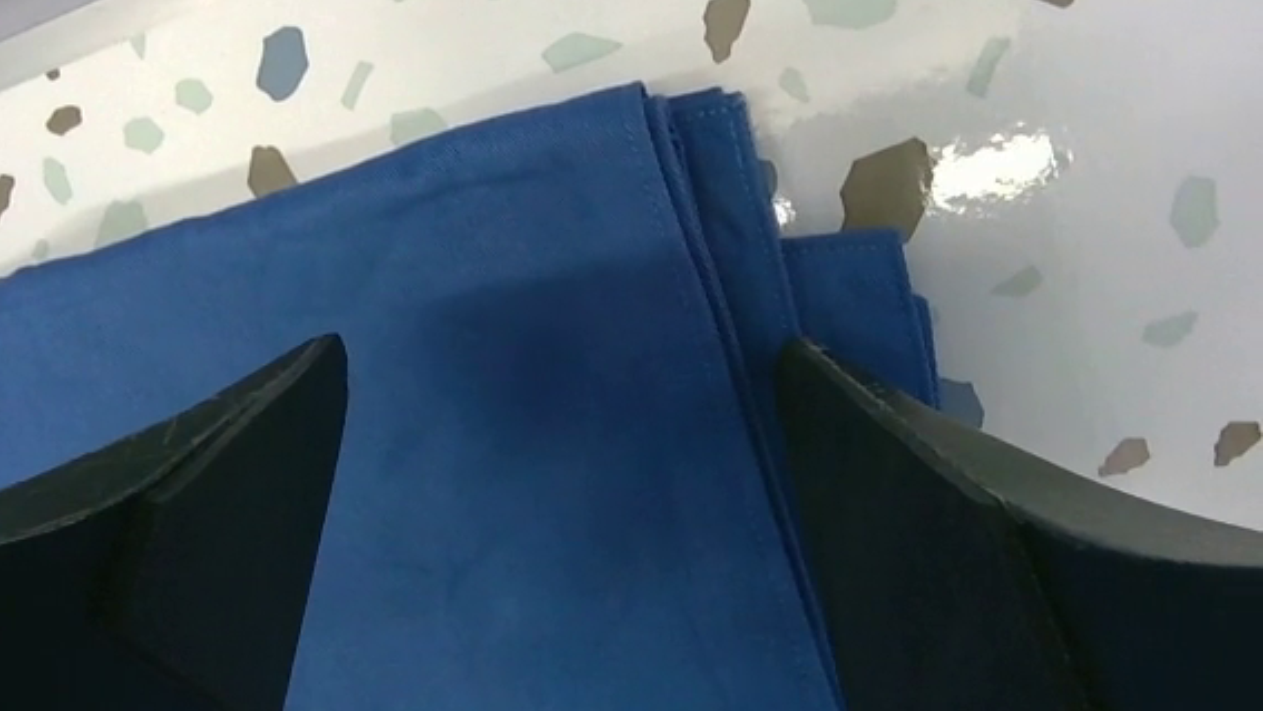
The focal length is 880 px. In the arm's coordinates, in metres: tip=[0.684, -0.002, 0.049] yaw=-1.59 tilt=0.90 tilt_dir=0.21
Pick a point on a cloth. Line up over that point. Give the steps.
Cloth: pixel (557, 585)
Going straight down, the gripper lands at: (584, 347)
Offset right in the image: about -0.006 m
Offset up in the image: about -0.047 m
Image right, in the arm's axes = (cos(yaw), sin(yaw)) = (cos(-1.59), sin(-1.59)) = (-0.019, -1.000)
Image up, in the arm's axes = (-sin(yaw), cos(yaw)) = (1.000, -0.019)
Move = offset right * image right + offset up * image up = -0.006 * (-0.019, -1.000) + (-0.047) * (1.000, -0.019) = (-0.047, 0.007) m
Goal = tip + move = (0.684, -0.002) + (-0.047, 0.007) = (0.637, 0.005) m
Distance to move = sqrt((-0.047)^2 + 0.007^2) = 0.048 m
Lined up before moving (within 0.02 m)? 0.048 >= 0.02, so no
